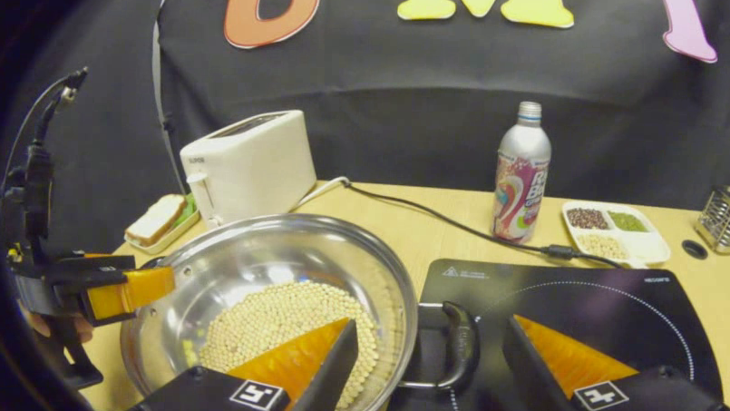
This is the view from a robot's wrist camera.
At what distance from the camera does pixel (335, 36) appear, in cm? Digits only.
53.5
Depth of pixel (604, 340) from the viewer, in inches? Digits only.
5.8
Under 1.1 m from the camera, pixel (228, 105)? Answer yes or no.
yes
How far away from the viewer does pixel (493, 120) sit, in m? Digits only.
0.538
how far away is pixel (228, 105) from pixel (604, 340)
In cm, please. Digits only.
88.5
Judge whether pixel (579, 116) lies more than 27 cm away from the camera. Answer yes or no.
yes
